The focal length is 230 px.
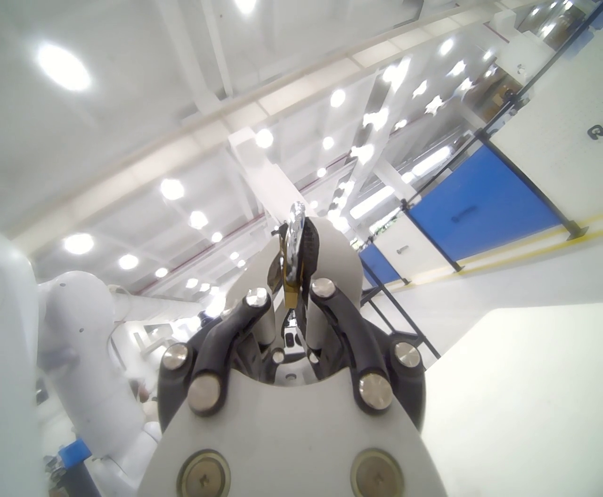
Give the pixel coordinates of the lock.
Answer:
[291,256]

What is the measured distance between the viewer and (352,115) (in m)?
4.342

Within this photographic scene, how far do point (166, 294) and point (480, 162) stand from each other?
262.92 inches

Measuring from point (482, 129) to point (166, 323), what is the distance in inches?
280.73

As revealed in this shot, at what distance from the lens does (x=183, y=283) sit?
19.038ft

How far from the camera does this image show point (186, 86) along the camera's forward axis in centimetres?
272.1

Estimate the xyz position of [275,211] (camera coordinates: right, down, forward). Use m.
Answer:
(-0.363, -0.363, 3.176)

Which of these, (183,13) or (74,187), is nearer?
(183,13)

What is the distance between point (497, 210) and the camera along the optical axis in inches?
81.01

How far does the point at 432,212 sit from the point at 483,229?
0.560 meters

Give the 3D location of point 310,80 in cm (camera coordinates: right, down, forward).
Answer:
(12.2, -220.3, 311.3)

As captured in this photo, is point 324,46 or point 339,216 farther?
point 339,216

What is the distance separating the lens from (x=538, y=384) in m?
0.319

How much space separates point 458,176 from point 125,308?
5802mm

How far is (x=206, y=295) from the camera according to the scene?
670.1 cm

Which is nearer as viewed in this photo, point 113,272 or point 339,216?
point 113,272

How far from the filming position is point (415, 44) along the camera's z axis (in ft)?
10.785

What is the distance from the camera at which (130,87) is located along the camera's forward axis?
2367 mm
